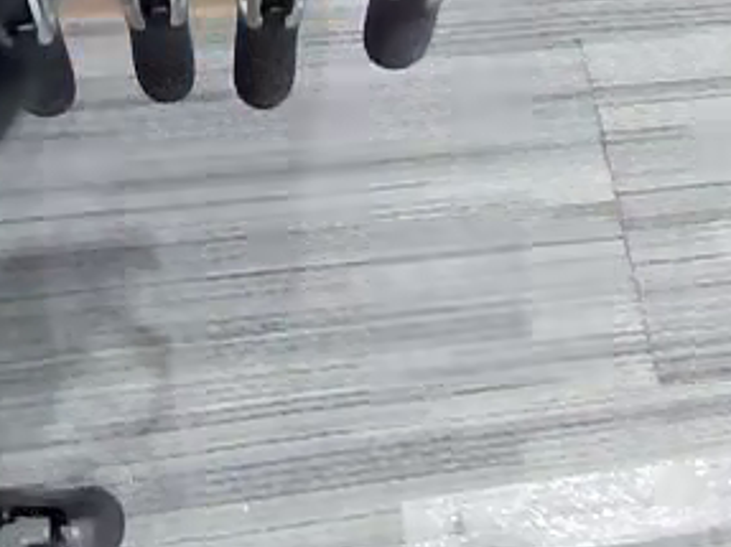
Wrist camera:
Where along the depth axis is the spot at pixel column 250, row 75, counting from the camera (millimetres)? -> 203 mm.
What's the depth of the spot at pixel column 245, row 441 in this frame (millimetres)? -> 585 mm.
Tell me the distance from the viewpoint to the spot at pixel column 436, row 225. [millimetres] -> 661 mm.
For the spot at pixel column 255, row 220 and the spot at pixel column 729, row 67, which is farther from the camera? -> The spot at pixel column 729, row 67.
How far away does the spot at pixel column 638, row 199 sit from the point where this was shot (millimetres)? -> 717 mm.
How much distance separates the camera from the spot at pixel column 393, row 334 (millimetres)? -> 633 mm.
